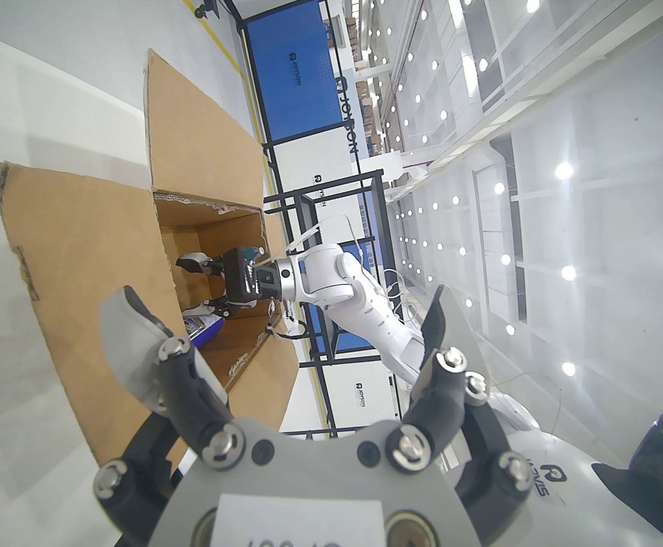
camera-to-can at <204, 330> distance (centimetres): 40.7
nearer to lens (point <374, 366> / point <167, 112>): point <167, 112>
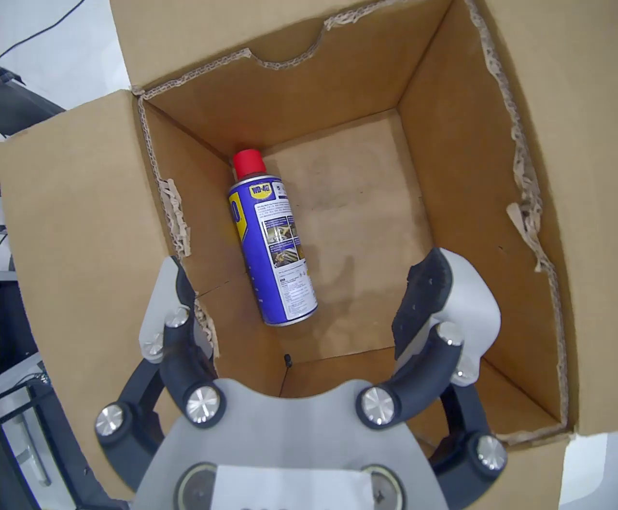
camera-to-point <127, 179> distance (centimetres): 14.8
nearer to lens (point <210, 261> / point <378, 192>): point <210, 261>
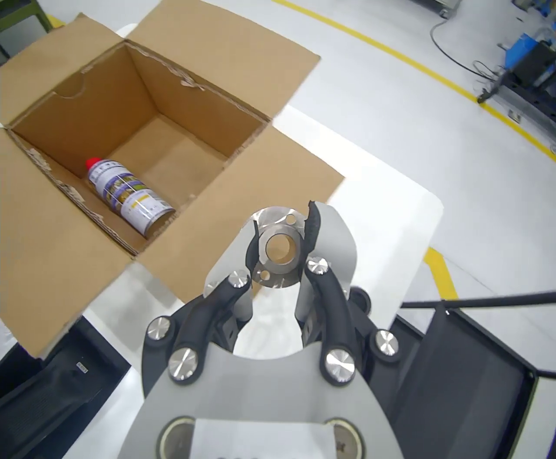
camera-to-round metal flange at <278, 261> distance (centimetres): 13.1
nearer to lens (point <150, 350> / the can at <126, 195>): point <150, 350>
